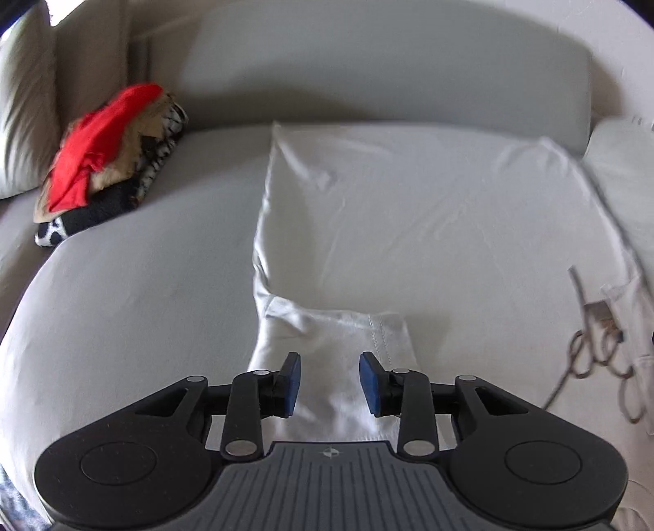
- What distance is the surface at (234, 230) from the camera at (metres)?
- Maybe 0.273 metres.
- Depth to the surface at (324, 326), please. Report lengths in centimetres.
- About 19.5 centimetres from the camera.
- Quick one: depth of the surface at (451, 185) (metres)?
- It's roughly 0.305 metres from the lens.
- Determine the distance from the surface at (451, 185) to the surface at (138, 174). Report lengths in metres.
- approx 0.392 metres
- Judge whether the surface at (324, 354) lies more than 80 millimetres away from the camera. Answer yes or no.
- yes
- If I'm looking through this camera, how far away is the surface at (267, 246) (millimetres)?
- The depth is 255 millimetres.
